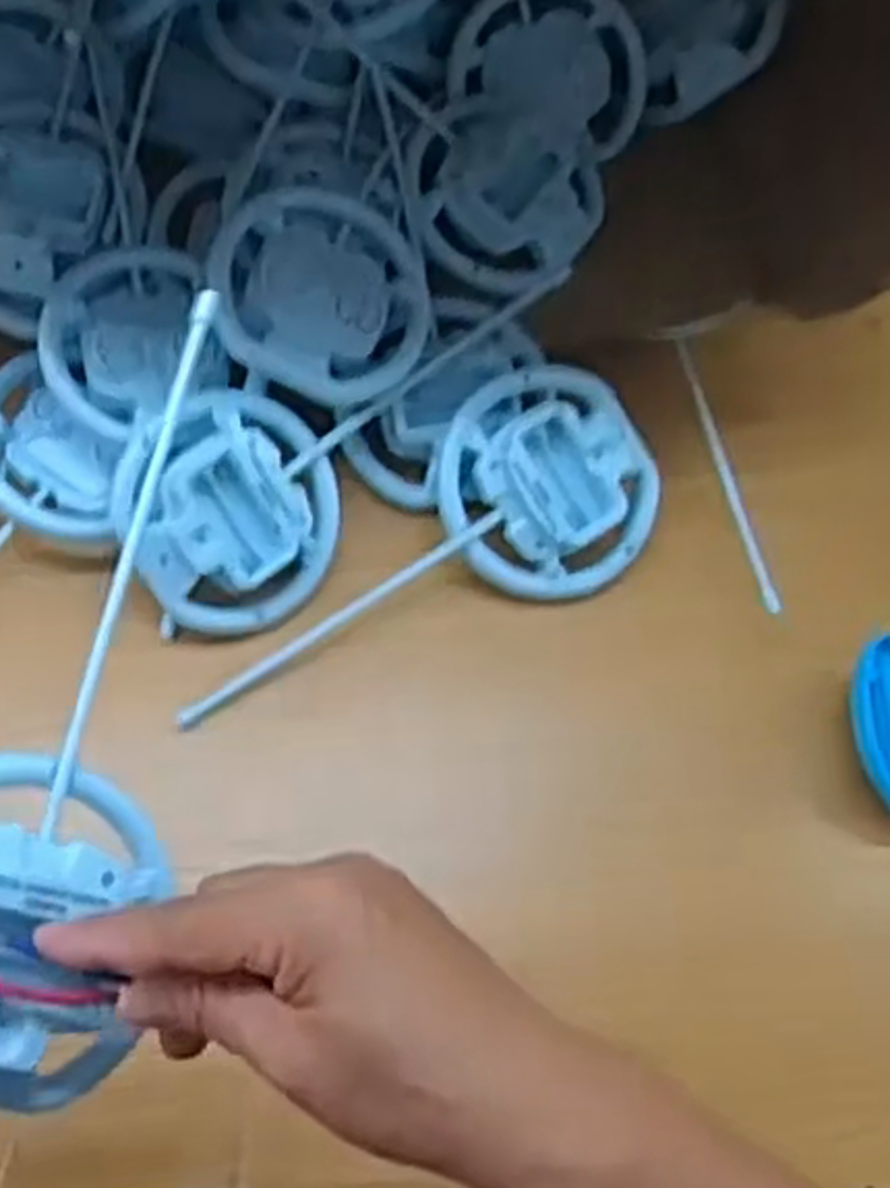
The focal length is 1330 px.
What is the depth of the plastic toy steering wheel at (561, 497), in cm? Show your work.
Edge pixels: (547, 364), (547, 602)
True span ≈ 11.1 cm
Span in the image = 602 - 364 = 238 px
Distance = focal length · true span / span in the image = 1330 · 11.1 / 238 = 62.0 cm
